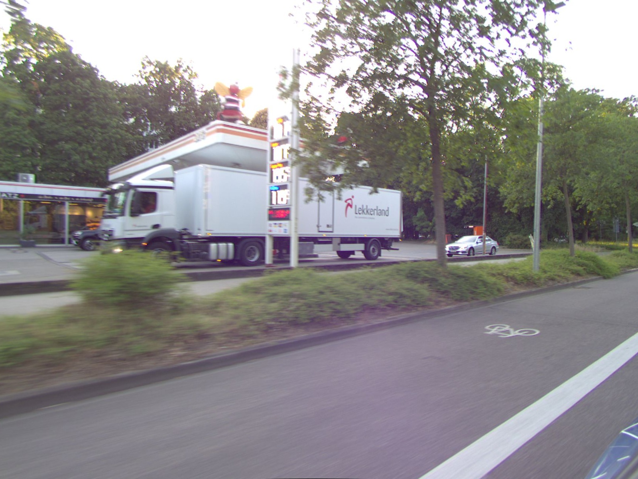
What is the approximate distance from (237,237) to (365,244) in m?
6.68

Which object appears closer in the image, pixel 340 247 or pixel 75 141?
pixel 340 247

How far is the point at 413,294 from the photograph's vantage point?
7.87 meters

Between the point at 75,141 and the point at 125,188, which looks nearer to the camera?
the point at 125,188

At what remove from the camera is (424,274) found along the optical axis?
29.4 feet

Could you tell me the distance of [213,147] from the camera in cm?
1558

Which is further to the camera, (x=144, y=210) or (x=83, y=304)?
(x=144, y=210)

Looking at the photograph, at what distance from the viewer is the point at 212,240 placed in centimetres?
1572

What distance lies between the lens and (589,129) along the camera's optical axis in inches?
615

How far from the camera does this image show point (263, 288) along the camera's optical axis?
6952 millimetres

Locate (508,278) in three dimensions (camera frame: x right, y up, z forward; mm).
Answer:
(5477, -1087, 11484)

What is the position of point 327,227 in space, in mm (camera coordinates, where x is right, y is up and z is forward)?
(394, 535, 18504)

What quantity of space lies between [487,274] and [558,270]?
5.20 metres

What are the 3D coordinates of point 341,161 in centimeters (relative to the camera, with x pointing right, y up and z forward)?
(59, 197, 1033)

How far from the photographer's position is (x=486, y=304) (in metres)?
8.84

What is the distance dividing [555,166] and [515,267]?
6206 mm

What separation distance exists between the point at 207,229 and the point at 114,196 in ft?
10.7

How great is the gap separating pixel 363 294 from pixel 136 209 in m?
9.28

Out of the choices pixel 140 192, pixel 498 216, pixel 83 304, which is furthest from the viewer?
pixel 498 216

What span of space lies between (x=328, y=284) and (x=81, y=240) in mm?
23766

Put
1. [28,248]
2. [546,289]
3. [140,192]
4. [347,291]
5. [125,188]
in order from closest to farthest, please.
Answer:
[347,291] < [546,289] < [125,188] < [140,192] < [28,248]

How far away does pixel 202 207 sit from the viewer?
47.2ft

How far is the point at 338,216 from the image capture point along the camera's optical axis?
19021 millimetres
